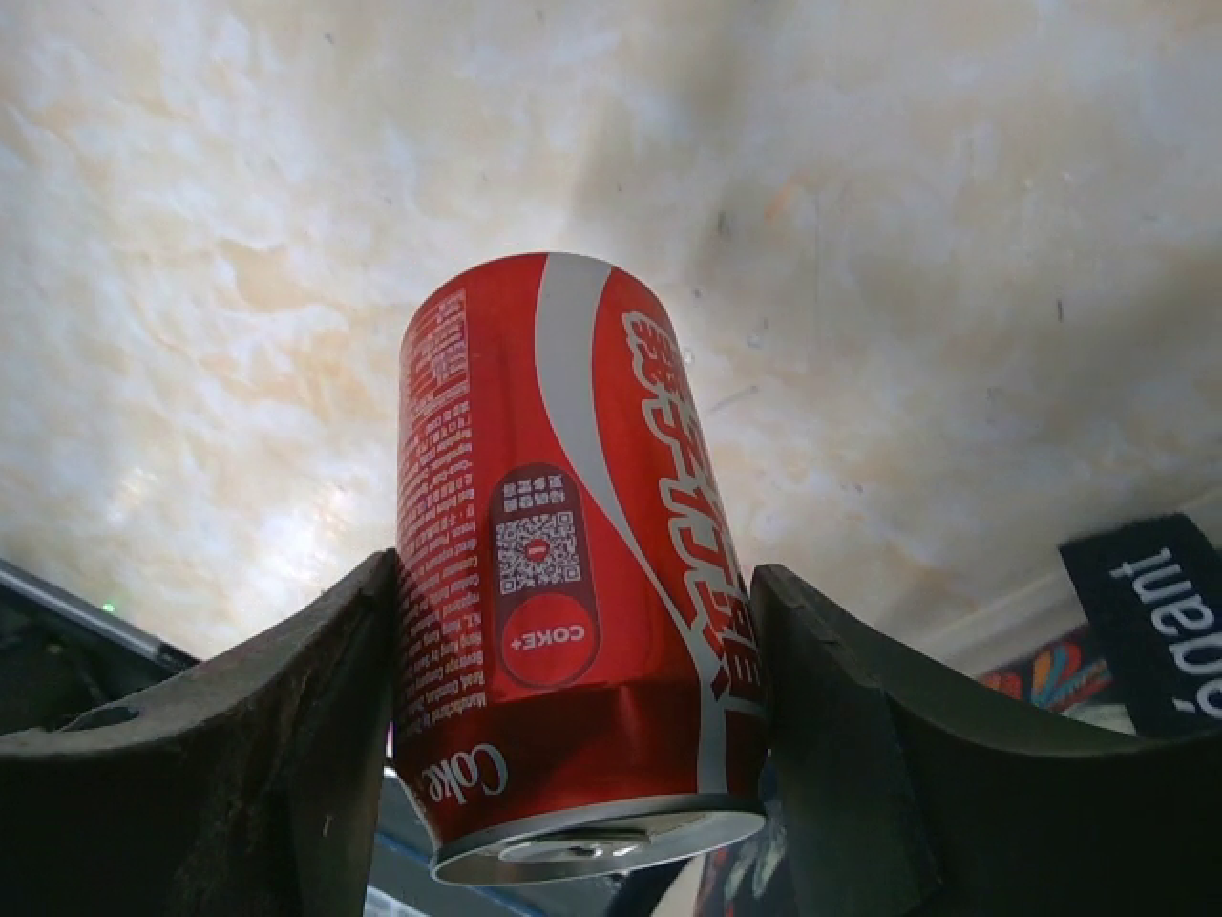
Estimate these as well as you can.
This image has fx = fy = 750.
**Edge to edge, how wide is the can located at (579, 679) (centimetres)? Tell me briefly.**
Edge to edge, the can located at (579, 679) spans 5.8 cm.

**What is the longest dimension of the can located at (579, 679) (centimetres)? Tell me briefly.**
The span of the can located at (579, 679) along its longest direction is 11.4 cm.

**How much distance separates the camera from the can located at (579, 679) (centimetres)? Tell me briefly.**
Along the camera's viewing axis, the can located at (579, 679) is 10.2 cm out.

